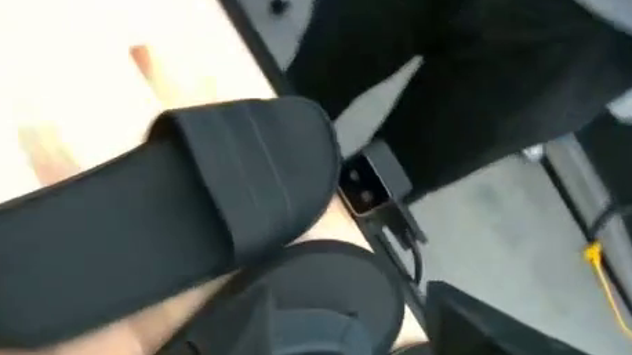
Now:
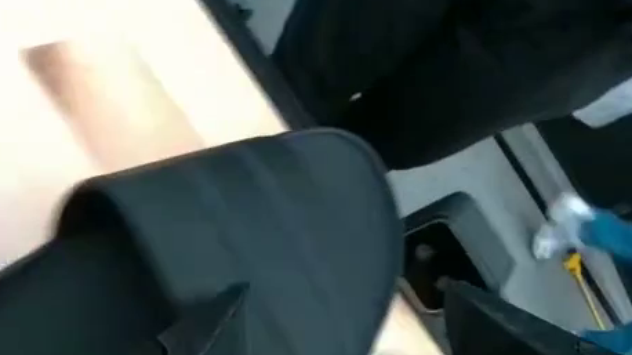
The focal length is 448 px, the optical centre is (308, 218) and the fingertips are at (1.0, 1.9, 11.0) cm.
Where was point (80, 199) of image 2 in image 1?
[160, 122]
